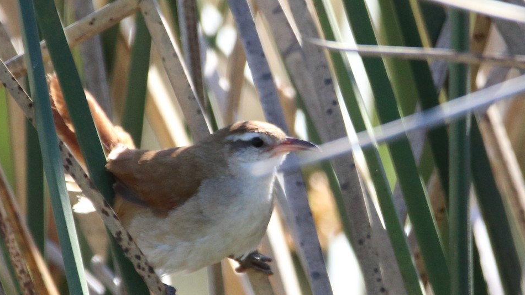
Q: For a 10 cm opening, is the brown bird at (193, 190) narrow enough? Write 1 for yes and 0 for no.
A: 1
